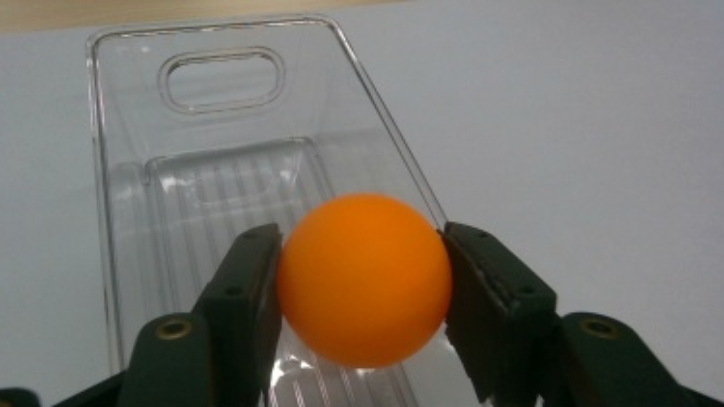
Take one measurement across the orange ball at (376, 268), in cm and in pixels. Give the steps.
Actual span ≈ 3.3 cm
Edges: (304, 340), (426, 219)
Span in pixels = √((426 - 304)² + (340 - 219)²) = 172 px
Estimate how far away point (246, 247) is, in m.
0.091
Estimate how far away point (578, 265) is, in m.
0.219
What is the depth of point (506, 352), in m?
0.069
